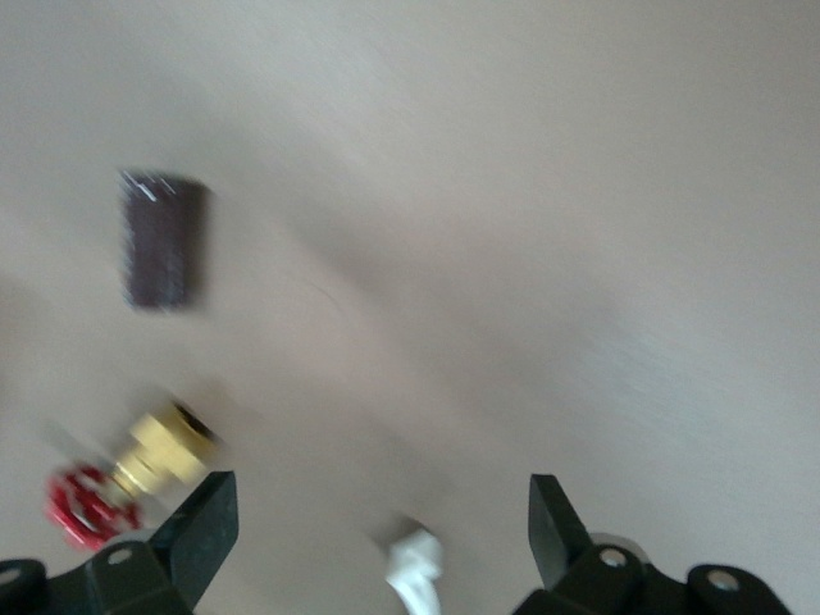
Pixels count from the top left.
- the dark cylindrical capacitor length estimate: 6 cm.
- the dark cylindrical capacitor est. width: 3 cm.
